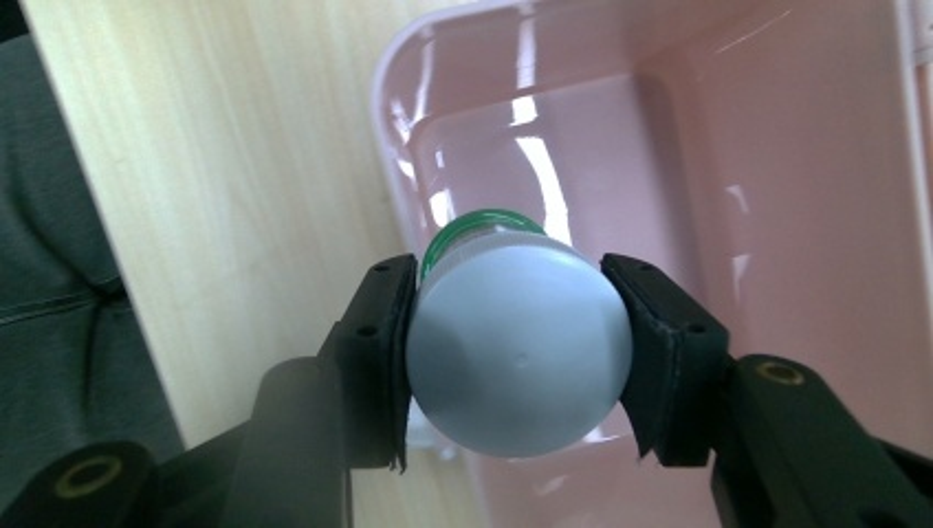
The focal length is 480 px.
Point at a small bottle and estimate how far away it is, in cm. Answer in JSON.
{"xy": [520, 346], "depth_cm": 8.0}
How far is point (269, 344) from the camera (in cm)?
27.0
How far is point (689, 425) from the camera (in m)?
0.074
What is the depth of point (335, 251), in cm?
26.5
